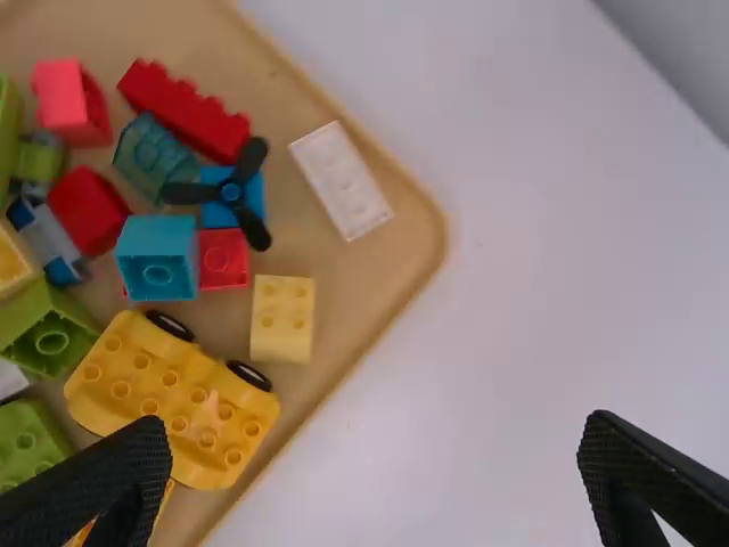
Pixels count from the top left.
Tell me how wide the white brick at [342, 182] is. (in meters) 0.033 m
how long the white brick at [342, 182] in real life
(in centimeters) 6.4 cm
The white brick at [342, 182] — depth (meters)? 0.253 m
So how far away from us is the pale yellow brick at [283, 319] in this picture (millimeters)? 235 mm
